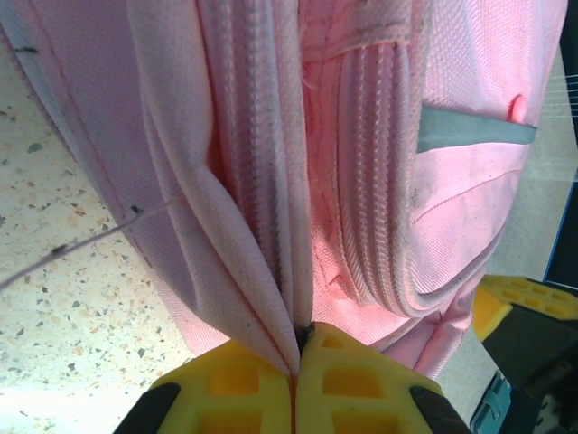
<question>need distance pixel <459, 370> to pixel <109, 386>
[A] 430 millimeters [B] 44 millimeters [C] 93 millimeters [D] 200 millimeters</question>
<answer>A</answer>
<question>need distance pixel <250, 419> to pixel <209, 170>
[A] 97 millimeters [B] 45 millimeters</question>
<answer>B</answer>
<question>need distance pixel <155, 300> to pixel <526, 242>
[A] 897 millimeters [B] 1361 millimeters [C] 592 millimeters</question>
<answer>C</answer>
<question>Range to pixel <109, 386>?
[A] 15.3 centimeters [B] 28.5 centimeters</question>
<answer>A</answer>
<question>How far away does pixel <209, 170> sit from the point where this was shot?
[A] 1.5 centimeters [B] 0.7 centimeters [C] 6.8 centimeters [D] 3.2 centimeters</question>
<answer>C</answer>
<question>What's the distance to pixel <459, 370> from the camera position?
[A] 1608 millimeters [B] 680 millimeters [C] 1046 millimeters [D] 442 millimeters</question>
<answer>D</answer>
